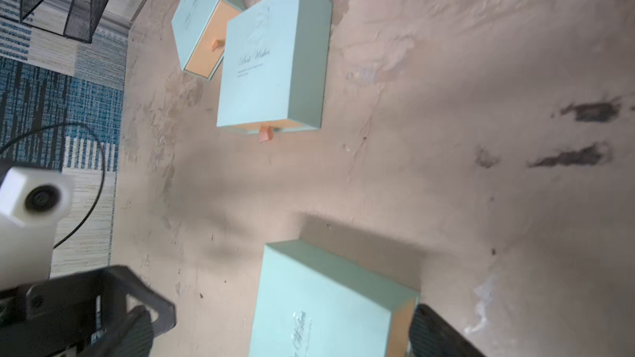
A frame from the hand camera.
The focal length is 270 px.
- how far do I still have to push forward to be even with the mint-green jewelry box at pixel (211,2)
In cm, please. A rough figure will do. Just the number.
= 26
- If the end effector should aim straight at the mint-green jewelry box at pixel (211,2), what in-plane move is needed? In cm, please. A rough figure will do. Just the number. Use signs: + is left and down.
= 7, -11
